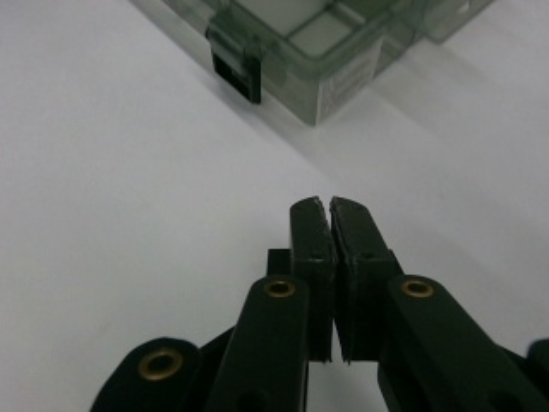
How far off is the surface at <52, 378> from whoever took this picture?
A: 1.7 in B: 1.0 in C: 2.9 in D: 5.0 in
D: 5.0 in

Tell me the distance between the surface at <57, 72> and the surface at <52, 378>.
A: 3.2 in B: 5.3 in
B: 5.3 in

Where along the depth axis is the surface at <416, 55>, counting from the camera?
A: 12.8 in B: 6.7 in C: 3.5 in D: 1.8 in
B: 6.7 in

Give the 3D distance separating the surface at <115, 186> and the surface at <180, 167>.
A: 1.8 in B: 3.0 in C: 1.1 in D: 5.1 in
C: 1.1 in

